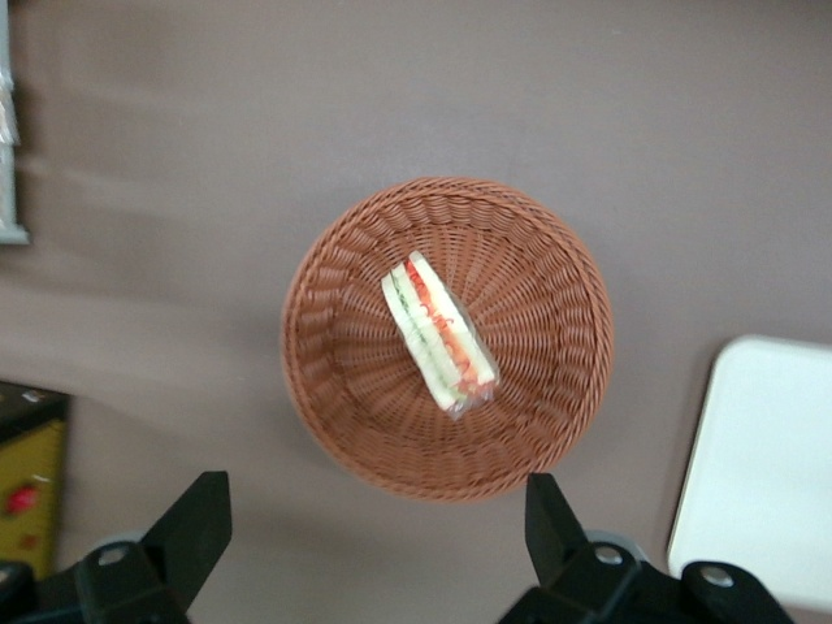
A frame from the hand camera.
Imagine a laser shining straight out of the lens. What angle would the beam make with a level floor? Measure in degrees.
83
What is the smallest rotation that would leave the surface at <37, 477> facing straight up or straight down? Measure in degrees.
88
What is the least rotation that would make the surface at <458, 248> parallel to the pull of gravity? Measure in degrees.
81
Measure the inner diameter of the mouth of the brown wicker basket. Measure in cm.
27
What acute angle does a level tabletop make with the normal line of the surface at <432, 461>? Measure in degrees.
33
